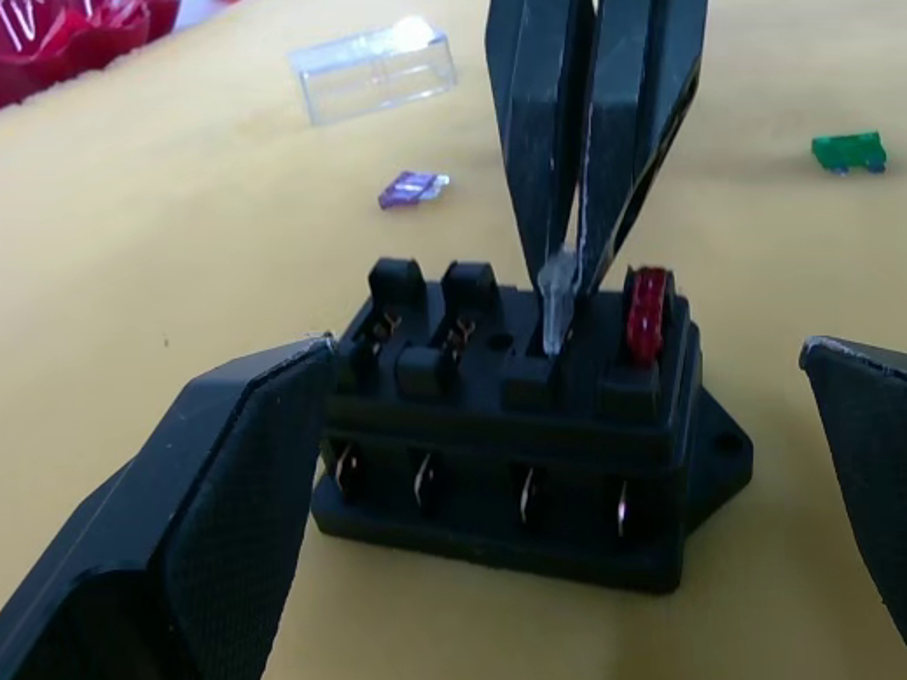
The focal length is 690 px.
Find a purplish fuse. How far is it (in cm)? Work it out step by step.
Position in the image: (413, 191)
Opposite edges: (381, 192), (447, 183)
Size in the image = sqrt((447 - 381)^2 + (192 - 183)^2) = 67 px
Real size ≈ 2.2 cm
Depth = focal length * real size / size in the image = 690 * 2.2 / 67 = 22.7 cm
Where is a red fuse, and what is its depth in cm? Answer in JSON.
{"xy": [645, 313], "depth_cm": 10.3}
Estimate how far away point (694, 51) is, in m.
0.101
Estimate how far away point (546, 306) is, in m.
0.113
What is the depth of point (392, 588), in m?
0.116
